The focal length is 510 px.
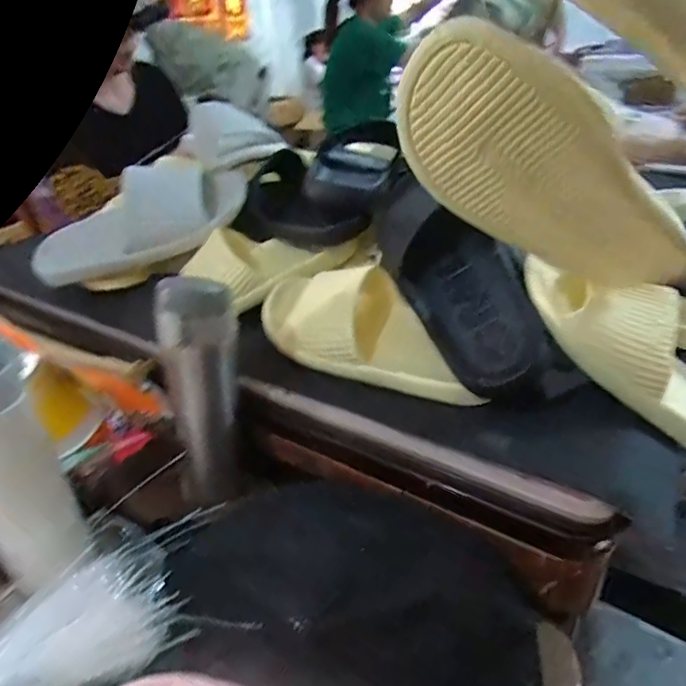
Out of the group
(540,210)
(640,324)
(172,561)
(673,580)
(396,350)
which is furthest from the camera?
(673,580)

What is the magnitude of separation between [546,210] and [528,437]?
21.3 centimetres

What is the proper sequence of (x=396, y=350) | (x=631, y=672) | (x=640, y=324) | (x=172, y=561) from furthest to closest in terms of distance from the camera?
(x=631, y=672) > (x=396, y=350) > (x=640, y=324) > (x=172, y=561)

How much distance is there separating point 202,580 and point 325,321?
0.237 m

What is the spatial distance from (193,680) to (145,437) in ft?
0.691

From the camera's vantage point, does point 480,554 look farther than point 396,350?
No

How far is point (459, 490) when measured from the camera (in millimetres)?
407

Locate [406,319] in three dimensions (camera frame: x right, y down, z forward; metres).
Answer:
(0.061, -0.022, 0.490)

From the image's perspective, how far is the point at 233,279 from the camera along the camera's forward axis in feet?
1.905

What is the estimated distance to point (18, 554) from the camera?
395 mm

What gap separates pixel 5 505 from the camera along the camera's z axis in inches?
15.48

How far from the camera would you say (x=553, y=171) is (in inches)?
12.70

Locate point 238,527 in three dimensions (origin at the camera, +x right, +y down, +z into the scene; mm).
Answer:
(-85, 150, 416)

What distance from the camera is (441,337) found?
0.452 meters

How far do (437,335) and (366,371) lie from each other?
0.239 feet

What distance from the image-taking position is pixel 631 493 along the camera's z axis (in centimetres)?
45.2

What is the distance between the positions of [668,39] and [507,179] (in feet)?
0.377

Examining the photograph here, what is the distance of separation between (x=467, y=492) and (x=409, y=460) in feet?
0.169

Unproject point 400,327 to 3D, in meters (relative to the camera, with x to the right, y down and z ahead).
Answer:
(0.056, -0.015, 0.500)

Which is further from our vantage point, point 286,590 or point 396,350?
point 396,350

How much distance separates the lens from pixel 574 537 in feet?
1.217

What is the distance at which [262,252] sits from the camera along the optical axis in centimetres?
61.5

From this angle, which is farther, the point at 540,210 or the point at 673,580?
the point at 673,580
